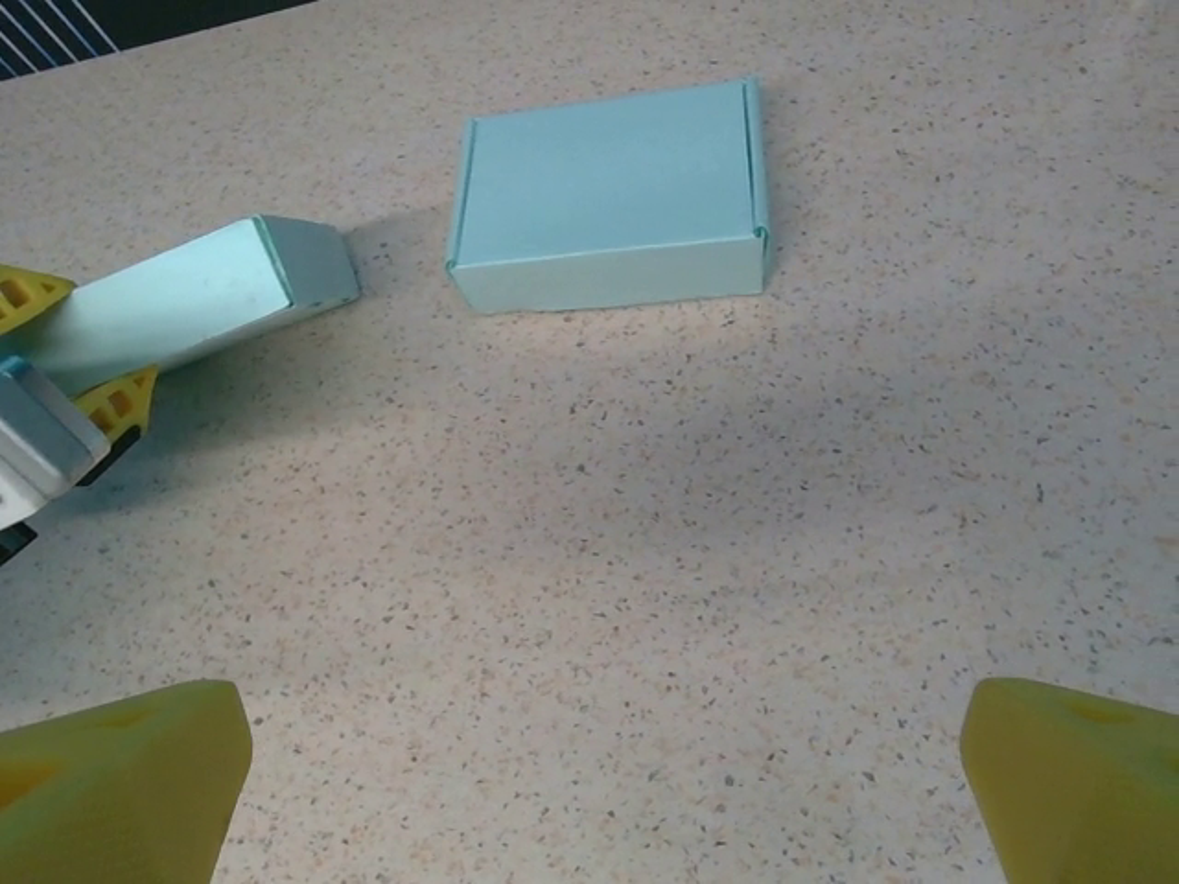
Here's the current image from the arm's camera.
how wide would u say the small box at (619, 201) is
107 millimetres
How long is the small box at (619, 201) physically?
151 millimetres
